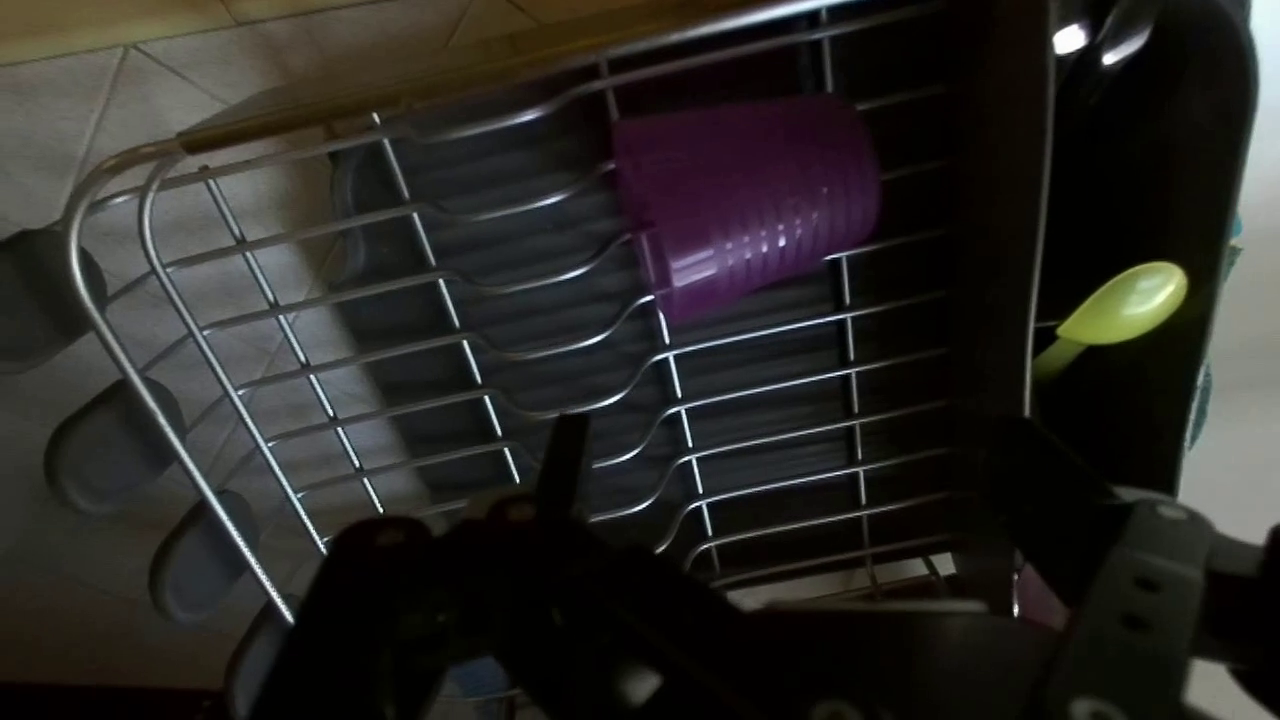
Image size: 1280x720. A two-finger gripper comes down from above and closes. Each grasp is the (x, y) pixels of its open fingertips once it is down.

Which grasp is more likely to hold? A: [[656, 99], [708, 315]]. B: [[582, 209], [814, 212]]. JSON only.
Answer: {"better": "A", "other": "slips"}

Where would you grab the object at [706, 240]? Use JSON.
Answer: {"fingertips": [[698, 101], [759, 293]]}

